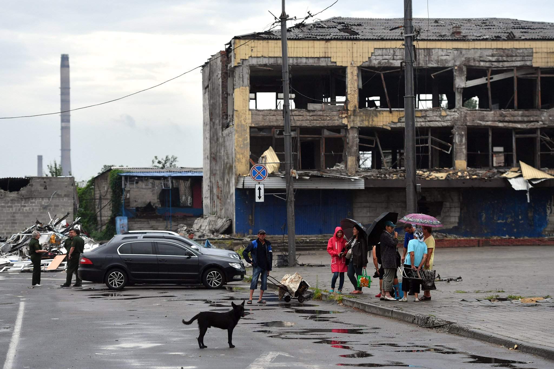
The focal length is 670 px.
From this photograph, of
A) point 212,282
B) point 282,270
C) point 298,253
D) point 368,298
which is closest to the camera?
point 368,298

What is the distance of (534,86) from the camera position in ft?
125

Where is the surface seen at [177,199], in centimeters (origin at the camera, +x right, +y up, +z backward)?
(-738, -109, -4972)

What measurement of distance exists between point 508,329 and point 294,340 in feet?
10.7

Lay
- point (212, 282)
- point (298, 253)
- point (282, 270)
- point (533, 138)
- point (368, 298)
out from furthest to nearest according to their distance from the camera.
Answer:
1. point (533, 138)
2. point (298, 253)
3. point (282, 270)
4. point (212, 282)
5. point (368, 298)

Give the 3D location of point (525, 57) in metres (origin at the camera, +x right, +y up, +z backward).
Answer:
(13.45, 6.87, -36.19)

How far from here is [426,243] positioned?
560 inches

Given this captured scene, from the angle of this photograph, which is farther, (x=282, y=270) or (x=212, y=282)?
(x=282, y=270)

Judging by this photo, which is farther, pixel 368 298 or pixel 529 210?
pixel 529 210

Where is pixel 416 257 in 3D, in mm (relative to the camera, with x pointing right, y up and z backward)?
(2793, -1460, -13352)

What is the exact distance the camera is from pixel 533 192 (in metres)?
36.8

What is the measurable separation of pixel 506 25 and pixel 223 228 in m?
20.7

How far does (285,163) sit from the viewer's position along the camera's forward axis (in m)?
24.0

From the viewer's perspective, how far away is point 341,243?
1571cm

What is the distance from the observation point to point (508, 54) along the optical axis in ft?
119

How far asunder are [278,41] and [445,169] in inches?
446

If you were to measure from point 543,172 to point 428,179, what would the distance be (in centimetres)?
638

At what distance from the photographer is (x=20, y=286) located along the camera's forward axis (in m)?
20.0

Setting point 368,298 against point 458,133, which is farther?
point 458,133

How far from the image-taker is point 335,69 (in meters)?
36.2

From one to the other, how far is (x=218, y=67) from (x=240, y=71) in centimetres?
480

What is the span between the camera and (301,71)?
122ft

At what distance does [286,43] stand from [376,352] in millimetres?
17026
